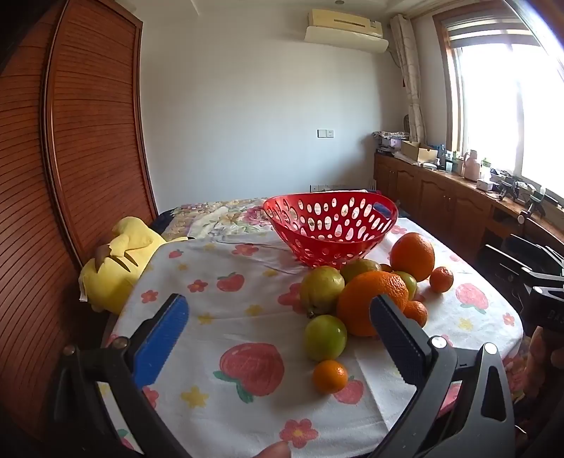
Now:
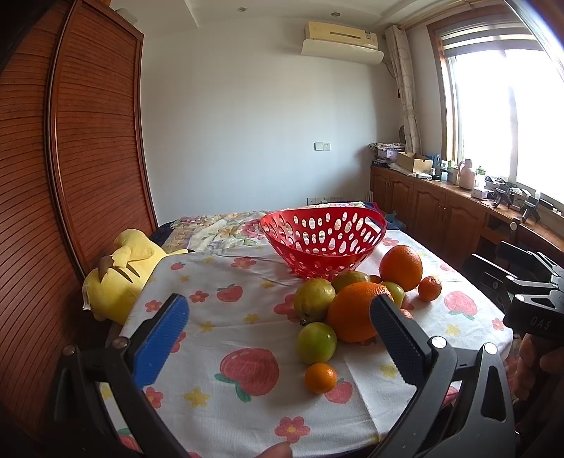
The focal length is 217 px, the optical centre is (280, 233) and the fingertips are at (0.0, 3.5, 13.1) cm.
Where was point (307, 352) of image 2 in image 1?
[315, 347]
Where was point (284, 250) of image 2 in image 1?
[289, 235]
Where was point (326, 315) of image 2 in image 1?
[336, 306]
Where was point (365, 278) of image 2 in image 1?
[376, 267]
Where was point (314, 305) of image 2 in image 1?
[323, 296]
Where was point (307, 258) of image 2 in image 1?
[313, 244]
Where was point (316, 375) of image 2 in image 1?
[325, 373]
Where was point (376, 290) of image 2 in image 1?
[390, 280]
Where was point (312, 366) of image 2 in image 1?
[321, 364]
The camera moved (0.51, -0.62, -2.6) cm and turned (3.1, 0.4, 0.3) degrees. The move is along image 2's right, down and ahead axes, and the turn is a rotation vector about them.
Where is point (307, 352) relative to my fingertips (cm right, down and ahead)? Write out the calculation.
Same point in image 1: (315, 347)
Lens distortion: too large to triangulate
Estimated depth ≈ 22.3 cm
Right of the camera ≈ 3.1 cm
Down from the camera ≈ 13.7 cm
Offset = (right, down, depth) - fingertips = (3.1, 13.7, 22.3) - (0.0, 3.5, 13.1) = (3.1, 10.2, 9.2) cm
If I closed now, would that point be between the fingertips? no
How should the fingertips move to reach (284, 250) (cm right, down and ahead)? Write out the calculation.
Same point in image 1: (289, 235)
Lens distortion: small
Without the rotation = (289, 235) rotated by (-3.1, -0.4, -0.3) degrees = (288, 247)
Parallax in x = 288 - 284 = 4 px, too small to triangulate
Estimated depth ≈ 34.1 cm
Right of the camera = (x - centre x) × depth / focal length = (284 - 280) × 34.1 / 217 = 0.6 cm
Down from the camera = (y - centre y) × depth / focal length = (250 - 233) × 34.1 / 217 = 2.7 cm
Offset = (right, down, depth) - fingertips = (0.6, 2.7, 34.1) - (0.0, 3.5, 13.1) = (0.6, -0.8, 21.0) cm
If I closed now, would that point be between the fingertips? no
